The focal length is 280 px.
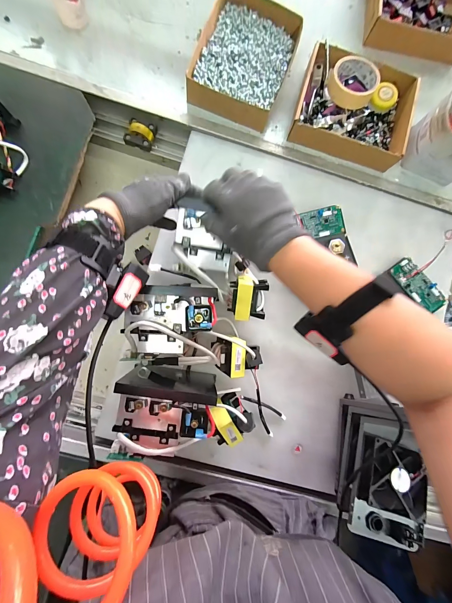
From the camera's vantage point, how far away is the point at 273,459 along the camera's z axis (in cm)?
49.6

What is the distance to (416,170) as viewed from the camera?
1.857ft

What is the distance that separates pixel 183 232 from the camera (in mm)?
391

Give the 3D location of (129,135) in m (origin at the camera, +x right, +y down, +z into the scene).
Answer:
(-0.195, -0.334, 0.555)

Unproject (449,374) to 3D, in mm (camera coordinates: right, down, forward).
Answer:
(170, 56, 210)

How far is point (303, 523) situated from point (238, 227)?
416 mm

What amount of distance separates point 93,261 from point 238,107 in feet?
1.468

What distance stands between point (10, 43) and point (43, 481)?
74.8 cm

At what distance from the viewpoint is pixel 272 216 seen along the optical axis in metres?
0.289

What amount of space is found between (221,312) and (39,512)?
0.370 m

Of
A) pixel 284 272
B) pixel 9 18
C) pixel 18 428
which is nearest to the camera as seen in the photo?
pixel 18 428

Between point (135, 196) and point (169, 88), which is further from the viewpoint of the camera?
point (169, 88)

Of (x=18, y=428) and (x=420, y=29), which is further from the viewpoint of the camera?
(x=420, y=29)

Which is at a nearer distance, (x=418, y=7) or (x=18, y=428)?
(x=18, y=428)

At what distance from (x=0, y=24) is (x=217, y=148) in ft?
1.515

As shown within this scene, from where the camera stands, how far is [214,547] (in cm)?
19.9

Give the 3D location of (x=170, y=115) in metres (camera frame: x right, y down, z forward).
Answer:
(-0.113, -0.376, 0.556)

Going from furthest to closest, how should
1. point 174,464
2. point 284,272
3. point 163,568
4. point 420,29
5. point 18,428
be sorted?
1. point 420,29
2. point 174,464
3. point 284,272
4. point 163,568
5. point 18,428

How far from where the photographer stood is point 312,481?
489 mm

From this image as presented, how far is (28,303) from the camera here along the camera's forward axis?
212 mm

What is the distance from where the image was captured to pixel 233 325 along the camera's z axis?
1.656ft

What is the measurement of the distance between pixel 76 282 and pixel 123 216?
0.099 metres

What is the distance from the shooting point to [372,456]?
42.4 centimetres
